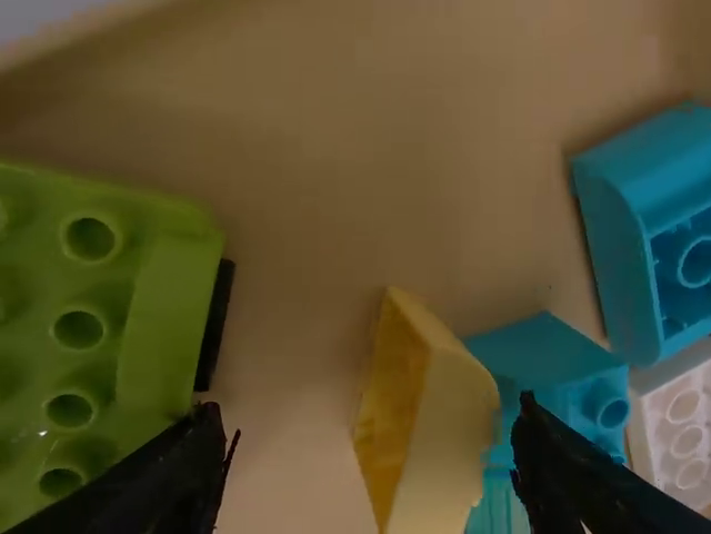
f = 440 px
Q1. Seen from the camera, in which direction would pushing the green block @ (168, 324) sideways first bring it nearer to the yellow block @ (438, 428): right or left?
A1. Right.

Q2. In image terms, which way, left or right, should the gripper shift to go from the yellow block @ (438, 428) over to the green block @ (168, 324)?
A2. Left.

